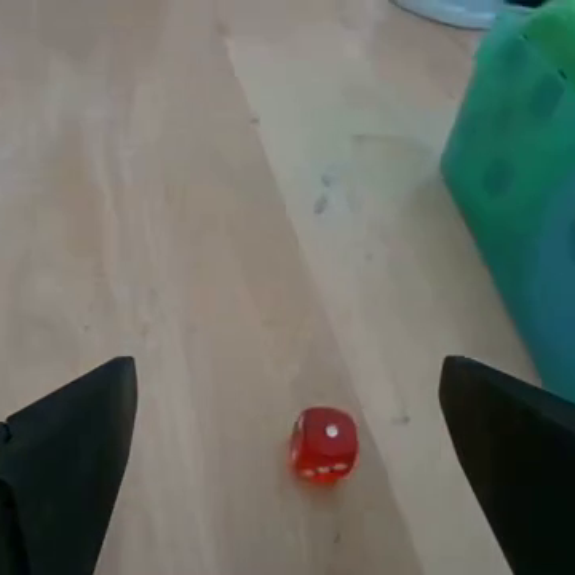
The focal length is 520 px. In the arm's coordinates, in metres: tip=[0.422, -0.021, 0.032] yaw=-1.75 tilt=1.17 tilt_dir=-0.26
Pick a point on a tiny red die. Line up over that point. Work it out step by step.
Tiny red die: at (325, 444)
Where the gripper would land: (256, 459)
Offset right in the picture: about 0.014 m
Offset up in the picture: about 0.000 m
Picture right, in the arm's axes = (cos(yaw), sin(yaw)) = (cos(-1.75), sin(-1.75)) = (-0.178, -0.984)
Picture up, in the arm's axes = (-sin(yaw), cos(yaw)) = (0.984, -0.178)
Move = offset right * picture right + offset up * picture up = 0.014 * (-0.178, -0.984) + 0.000 * (0.984, -0.178) = (-0.002, -0.014) m
Target = tip + move = (0.422, -0.021) + (-0.002, -0.014) = (0.420, -0.035) m
Distance to move = sqrt((-0.002)^2 + (-0.014)^2) = 0.014 m
Lined up already (within 0.02 m)? 0.014 < 0.02, so yes
